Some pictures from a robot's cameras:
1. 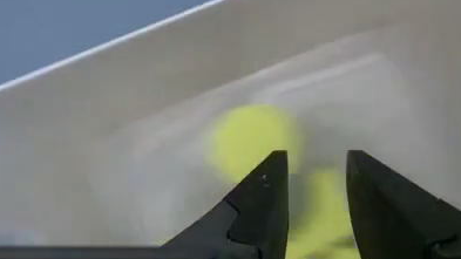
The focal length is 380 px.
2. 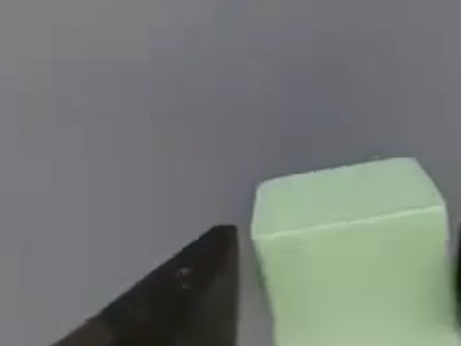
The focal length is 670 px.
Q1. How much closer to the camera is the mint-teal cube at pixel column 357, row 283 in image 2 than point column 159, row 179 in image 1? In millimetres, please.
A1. 103 millimetres.

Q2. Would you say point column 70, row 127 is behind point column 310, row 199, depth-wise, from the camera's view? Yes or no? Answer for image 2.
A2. Yes.

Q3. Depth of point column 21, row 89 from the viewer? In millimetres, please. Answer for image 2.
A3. 134 millimetres.

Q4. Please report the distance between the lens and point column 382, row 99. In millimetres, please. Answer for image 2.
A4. 130 millimetres.

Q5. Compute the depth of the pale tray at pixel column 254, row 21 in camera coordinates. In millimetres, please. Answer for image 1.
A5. 199 millimetres.

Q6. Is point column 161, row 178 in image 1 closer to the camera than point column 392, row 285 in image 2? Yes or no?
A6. No.

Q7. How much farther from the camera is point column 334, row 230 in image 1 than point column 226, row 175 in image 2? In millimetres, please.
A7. 45 millimetres.

